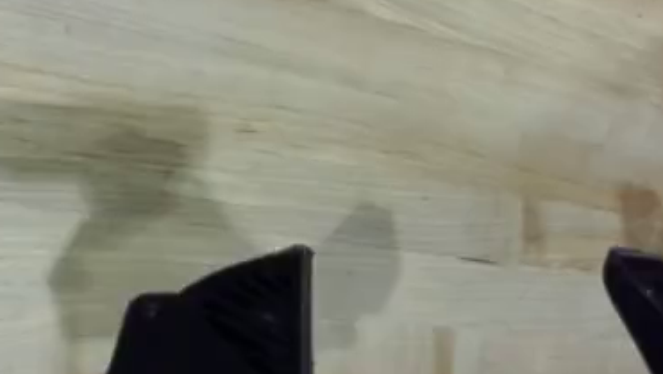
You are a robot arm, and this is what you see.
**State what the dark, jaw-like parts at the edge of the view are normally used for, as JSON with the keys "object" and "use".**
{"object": "gripper fingers", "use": "grasping and holding objects"}

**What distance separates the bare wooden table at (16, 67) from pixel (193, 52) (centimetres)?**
8.8 cm or so.

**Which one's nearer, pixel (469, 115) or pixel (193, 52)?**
That's pixel (193, 52).

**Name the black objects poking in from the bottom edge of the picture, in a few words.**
the gripper's fingers

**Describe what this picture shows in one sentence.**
Two dark gripper fingers are seen over a pale, bare wooden surface with soft shadows falling across it.

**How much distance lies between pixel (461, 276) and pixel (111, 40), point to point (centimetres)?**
About 25.2 cm apart.

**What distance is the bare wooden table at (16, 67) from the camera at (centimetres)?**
That's 31.2 cm.

